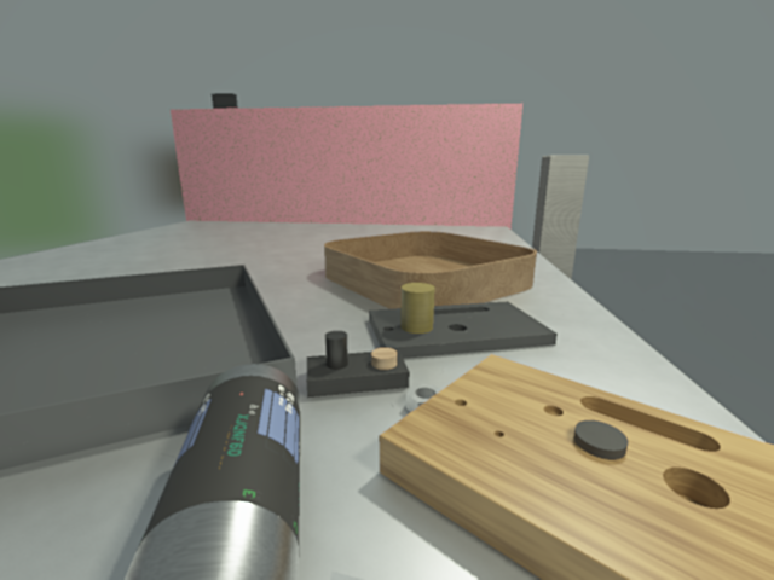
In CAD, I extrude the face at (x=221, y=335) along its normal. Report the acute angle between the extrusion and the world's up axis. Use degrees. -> 0°
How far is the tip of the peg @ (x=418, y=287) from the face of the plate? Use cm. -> 4.6 centimetres
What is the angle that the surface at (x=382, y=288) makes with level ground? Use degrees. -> 90°
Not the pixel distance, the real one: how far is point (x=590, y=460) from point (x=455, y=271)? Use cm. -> 31.3 centimetres
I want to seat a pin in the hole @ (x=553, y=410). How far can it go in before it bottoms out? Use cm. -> 0.5 centimetres
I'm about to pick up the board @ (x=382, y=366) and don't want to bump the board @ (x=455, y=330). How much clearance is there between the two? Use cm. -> 1.0 centimetres
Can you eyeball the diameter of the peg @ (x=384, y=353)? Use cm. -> 2.2 centimetres
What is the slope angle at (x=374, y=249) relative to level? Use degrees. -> 90°
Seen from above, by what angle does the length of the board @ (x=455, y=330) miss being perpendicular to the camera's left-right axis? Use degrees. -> 79°
